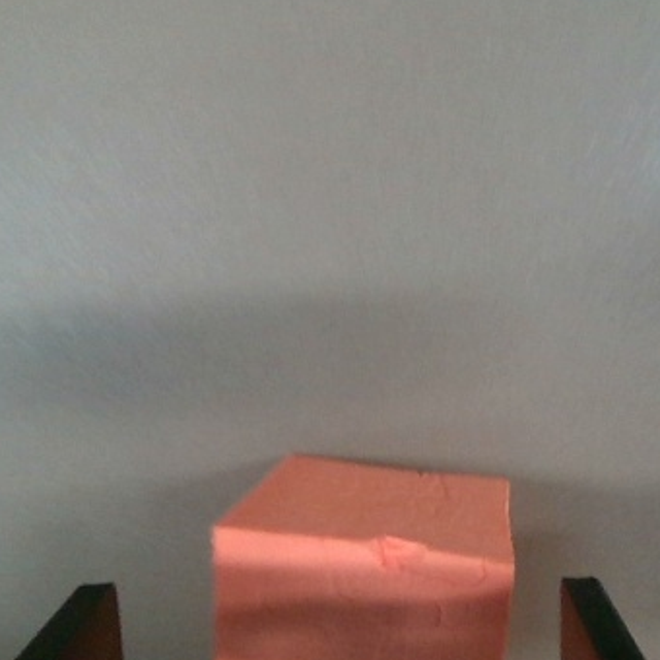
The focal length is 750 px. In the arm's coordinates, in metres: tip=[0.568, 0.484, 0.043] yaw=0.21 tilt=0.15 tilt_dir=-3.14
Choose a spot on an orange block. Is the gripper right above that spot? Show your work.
Orange block: pixel (363, 629)
Where the gripper would land: (341, 592)
Gap right in the picture ~ 0.007 m
Gap up in the picture ~ -0.001 m
Picture right, in the arm's axes = (cos(yaw), sin(yaw)) = (cos(0.21), sin(0.21)) = (0.978, 0.208)
Picture up, in the arm's axes = (-sin(yaw), cos(yaw)) = (-0.208, 0.978)
Move = gap right * picture right + gap up * picture up = 0.007 * (0.978, 0.208) + (-0.001) * (-0.208, 0.978) = (0.007, 0.000) m
New position = tip + move = (0.568, 0.484) + (0.007, 0.000) = (0.575, 0.484) m
Length of the move = sqrt(0.007**2 + 0.000**2) = 0.007 m
Lined up (within 0.02 m)? 0.007 < 0.02, so yes
